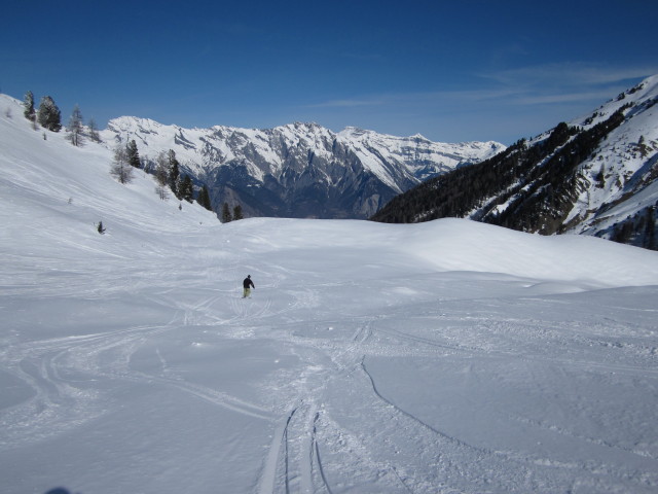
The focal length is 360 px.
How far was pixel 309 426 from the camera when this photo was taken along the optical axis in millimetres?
7156

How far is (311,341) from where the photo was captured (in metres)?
12.9

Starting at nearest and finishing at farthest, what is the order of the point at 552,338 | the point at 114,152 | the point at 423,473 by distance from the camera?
the point at 423,473 → the point at 552,338 → the point at 114,152

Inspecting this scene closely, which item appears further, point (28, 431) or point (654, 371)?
point (654, 371)

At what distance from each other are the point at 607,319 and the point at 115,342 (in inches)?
751

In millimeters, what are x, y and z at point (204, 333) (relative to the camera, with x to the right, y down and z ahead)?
(-4904, 3411, 13977)

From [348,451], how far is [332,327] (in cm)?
834

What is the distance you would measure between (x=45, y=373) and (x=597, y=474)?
40.9 feet

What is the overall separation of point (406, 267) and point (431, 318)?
15327mm

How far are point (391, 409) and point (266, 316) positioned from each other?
10076 mm

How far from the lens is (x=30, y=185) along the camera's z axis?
123 feet

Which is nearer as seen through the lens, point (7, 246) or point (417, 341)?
point (417, 341)

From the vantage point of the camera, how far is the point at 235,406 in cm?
805

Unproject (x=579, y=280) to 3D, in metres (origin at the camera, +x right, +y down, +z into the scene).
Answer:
(23.10, 3.08, 32.84)

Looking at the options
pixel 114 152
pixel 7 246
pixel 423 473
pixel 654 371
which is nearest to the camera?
pixel 423 473

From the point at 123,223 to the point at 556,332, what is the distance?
3955cm

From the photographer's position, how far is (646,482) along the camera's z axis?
5309mm

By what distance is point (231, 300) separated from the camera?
19.7 m

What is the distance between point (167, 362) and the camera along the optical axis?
35.6 ft

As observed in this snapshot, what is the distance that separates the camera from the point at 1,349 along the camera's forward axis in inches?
428

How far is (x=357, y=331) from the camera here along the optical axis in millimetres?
14016

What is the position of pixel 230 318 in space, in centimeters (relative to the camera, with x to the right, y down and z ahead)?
(-459, 334, 1662)

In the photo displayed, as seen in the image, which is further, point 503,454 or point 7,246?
point 7,246
